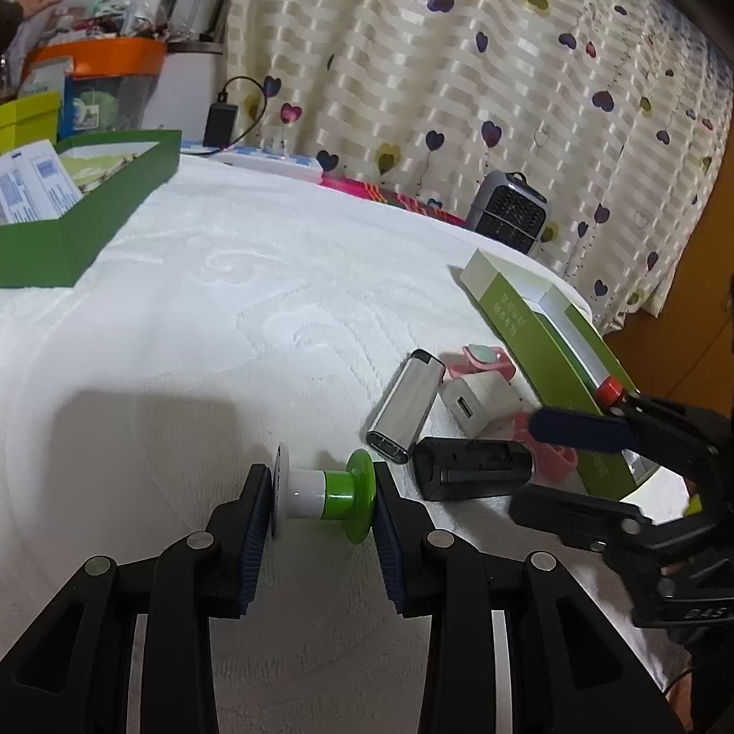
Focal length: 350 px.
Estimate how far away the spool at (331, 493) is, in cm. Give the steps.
Physical size ≈ 3.0 cm
Opposite edges: (274, 490), (375, 496)
Size in the image = √((375 − 274)² + (496 − 490)²) = 101 px
Depth = focal length × physical size / size in the image = 350 × 3.0 / 101 = 10.4 cm
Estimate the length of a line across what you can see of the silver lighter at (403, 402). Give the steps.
Physical size ≈ 2.1 cm
Opposite edges: (388, 394), (426, 415)
Size in the image = √((426 − 388)² + (415 − 394)²) = 43 px
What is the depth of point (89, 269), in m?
0.168
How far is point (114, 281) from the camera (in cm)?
16.7
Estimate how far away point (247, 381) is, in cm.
15.3
